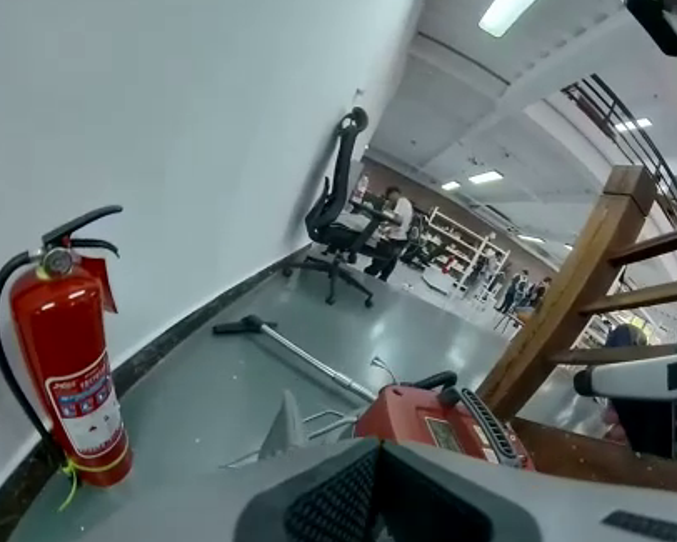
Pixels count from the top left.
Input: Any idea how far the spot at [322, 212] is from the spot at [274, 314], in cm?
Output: 70.3 centimeters
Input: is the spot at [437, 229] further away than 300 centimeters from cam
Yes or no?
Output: yes
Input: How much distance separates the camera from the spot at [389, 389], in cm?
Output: 26.1 centimeters
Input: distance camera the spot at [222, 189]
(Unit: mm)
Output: 734 millimeters
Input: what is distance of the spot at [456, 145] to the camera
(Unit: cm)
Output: 419.0 centimeters
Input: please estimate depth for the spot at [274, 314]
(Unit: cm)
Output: 118.8 centimeters
